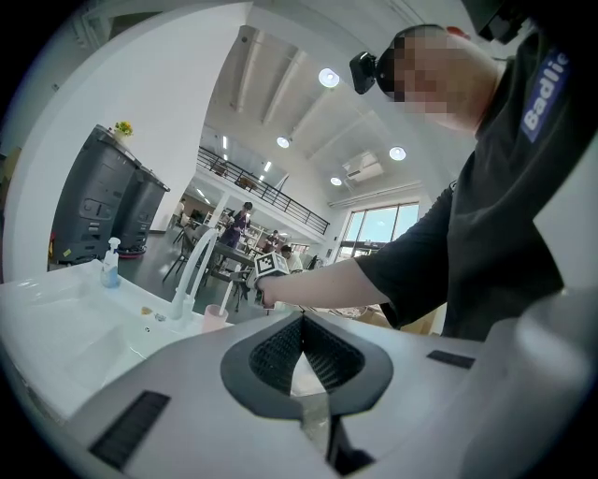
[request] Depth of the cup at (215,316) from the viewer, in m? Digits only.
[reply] 0.39
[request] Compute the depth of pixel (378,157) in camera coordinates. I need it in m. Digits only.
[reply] 4.55
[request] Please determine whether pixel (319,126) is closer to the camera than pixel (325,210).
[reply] Yes.
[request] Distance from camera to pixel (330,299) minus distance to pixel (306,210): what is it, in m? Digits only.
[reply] -6.61
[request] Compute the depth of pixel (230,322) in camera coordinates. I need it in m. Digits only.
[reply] 1.27
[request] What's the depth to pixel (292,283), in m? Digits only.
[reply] 0.35
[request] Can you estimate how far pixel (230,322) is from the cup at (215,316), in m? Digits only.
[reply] 1.16
